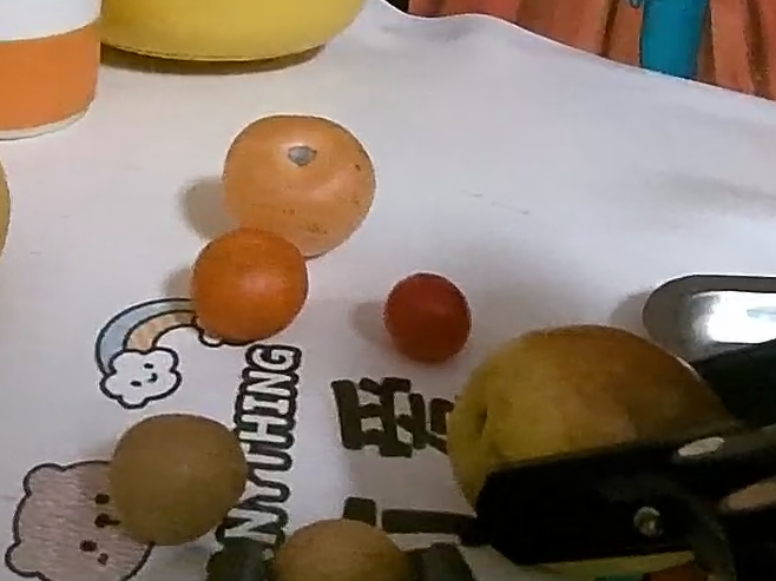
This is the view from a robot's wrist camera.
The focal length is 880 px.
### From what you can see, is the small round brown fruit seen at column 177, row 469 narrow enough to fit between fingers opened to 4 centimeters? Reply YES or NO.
YES

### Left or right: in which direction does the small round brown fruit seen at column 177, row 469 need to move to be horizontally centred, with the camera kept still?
right

